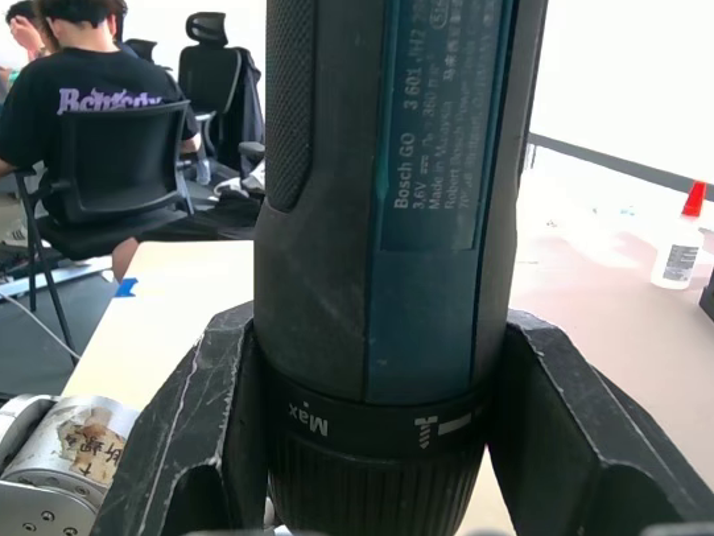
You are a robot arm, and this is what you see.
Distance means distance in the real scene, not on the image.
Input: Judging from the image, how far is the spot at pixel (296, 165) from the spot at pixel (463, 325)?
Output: 30 mm
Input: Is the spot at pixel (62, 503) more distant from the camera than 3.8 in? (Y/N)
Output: Y
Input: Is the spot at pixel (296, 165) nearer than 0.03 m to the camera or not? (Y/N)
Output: N
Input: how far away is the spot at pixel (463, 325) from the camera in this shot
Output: 68 mm
